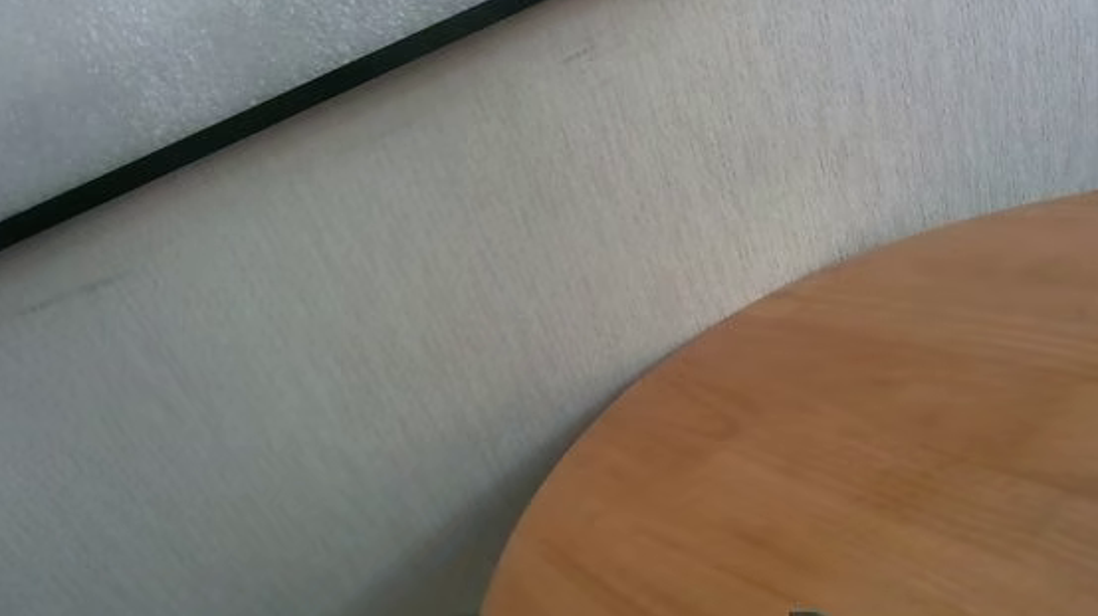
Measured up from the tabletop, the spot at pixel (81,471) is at 0.12 m.
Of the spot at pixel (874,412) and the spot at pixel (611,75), the spot at pixel (874,412) is lower.
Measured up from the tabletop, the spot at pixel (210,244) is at 0.20 m.
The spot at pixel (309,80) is 0.25 m above the tabletop.
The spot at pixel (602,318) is 0.05 m above the tabletop.
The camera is 0.26 m above the tabletop.
